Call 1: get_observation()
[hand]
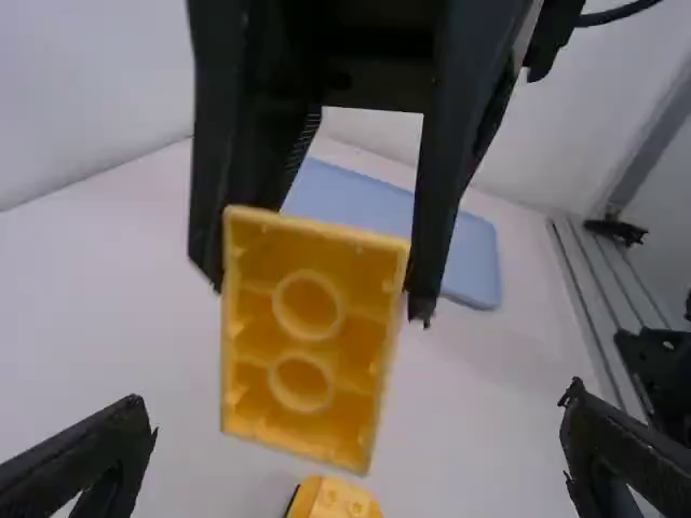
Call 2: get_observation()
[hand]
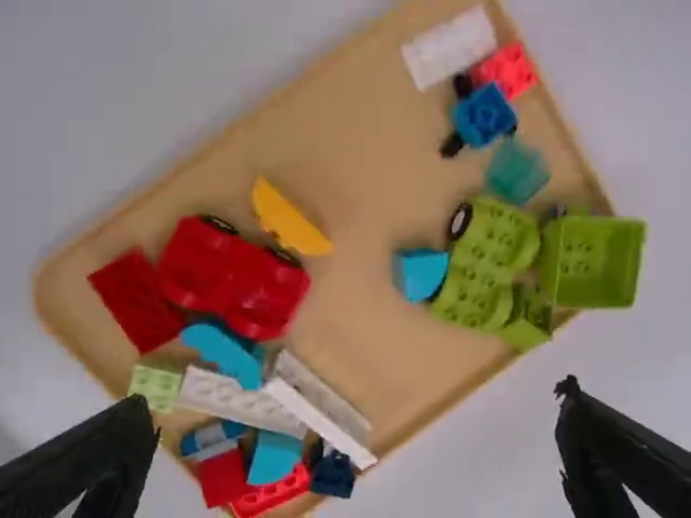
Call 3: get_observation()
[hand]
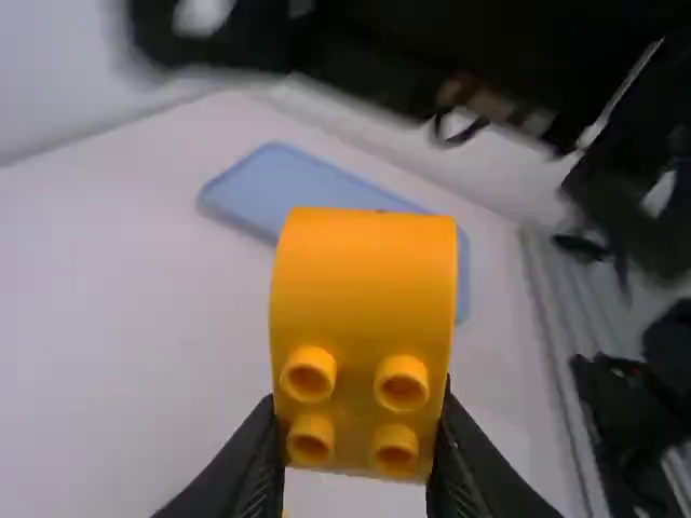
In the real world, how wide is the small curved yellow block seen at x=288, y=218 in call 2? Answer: 2.4 cm.
